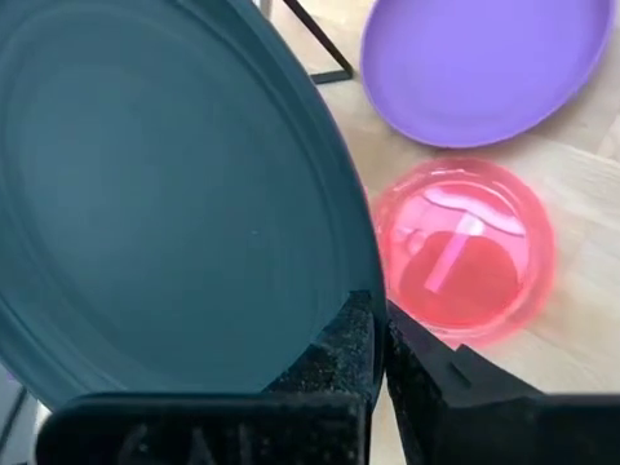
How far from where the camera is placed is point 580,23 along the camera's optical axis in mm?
302

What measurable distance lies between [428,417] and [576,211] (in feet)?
0.984

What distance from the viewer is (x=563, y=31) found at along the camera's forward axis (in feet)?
1.019

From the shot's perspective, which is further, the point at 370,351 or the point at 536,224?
the point at 536,224

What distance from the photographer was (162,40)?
11.4 centimetres

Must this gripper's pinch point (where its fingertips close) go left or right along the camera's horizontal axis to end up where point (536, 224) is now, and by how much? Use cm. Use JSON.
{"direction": "right", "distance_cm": 15.9}

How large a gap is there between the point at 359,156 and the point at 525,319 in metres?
0.203

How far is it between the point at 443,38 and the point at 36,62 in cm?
32.9

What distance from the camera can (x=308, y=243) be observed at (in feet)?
0.389

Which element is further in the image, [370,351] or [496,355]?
[496,355]

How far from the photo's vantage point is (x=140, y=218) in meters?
0.146

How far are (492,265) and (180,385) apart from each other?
0.257 m

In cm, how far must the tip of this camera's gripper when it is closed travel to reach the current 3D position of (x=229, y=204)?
5.3

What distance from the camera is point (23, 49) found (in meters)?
0.135

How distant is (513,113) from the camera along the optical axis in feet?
1.054

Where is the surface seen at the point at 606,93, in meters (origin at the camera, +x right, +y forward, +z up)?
(0.221, 0.299, 0.103)

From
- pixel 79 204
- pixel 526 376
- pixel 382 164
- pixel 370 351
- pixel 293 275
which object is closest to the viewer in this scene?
pixel 370 351

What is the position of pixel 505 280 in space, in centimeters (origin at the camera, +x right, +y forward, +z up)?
(15.3, 31.9, -3.8)

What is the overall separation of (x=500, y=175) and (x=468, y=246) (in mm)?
62

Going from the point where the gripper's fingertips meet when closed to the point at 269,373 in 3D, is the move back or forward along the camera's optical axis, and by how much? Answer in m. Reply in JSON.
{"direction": "forward", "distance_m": 0.033}

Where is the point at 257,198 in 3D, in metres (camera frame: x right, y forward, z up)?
(-0.015, 0.123, 0.010)

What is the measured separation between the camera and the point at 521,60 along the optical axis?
32.7cm

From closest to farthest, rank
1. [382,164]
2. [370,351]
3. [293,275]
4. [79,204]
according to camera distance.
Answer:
[370,351] → [293,275] → [79,204] → [382,164]

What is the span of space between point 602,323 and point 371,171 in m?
0.221

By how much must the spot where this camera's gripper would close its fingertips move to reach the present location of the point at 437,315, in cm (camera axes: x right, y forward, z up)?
(9.1, 23.4, -5.0)

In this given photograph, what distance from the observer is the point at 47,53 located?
13.3 centimetres

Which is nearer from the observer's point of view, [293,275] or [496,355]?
[293,275]
